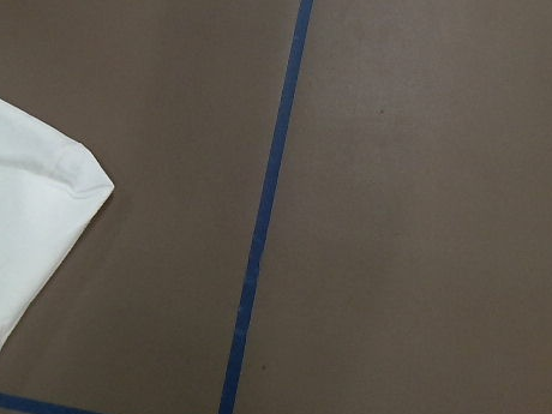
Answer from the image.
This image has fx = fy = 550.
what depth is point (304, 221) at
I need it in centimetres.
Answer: 41.8
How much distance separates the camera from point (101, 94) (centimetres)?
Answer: 44.3
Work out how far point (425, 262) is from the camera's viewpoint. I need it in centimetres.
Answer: 41.1
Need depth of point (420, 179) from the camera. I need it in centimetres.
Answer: 42.5
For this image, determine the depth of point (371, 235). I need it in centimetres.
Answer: 41.5
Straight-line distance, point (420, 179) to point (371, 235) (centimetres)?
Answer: 5.8
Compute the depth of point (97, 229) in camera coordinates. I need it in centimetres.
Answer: 41.8
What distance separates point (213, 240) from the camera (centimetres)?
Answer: 41.5
